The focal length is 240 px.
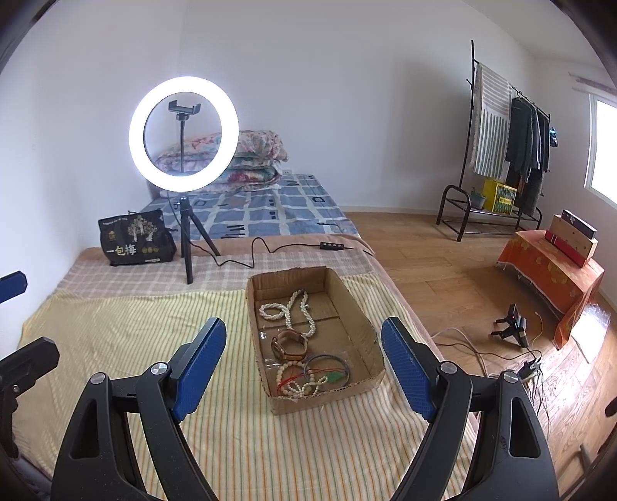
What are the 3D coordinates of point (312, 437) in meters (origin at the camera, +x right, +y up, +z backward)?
(0.012, -0.238, -0.244)

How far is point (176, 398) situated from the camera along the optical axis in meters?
0.060

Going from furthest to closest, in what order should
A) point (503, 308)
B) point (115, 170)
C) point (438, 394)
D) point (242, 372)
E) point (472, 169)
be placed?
point (472, 169) > point (503, 308) > point (115, 170) > point (242, 372) > point (438, 394)

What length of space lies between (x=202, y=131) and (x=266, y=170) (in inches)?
28.00

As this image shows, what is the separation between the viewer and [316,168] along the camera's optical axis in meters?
1.706

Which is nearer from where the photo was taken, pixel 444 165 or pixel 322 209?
pixel 322 209

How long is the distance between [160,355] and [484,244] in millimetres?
2126

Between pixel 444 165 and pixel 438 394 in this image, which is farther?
pixel 444 165

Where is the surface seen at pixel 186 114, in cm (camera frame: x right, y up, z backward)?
(-23.5, 28.5, -37.4)

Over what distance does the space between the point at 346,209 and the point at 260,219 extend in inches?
45.61

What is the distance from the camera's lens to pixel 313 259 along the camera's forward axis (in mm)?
632

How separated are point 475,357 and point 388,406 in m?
0.687

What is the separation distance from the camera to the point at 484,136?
49.32 inches

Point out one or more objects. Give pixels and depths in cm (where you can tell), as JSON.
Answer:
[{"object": "glossy wooden floor", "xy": [444, 278], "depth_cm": 114.2}, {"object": "woven striped cloth", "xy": [154, 328], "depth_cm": 38.5}, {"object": "pale beaded necklace", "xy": [287, 310]}, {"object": "matt brown cardboard box", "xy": [349, 308], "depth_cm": 41.0}]

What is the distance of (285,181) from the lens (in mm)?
1457

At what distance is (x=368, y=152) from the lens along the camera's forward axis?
66.23 inches

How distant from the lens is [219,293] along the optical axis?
1.592 feet

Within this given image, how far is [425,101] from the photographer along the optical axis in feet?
4.788
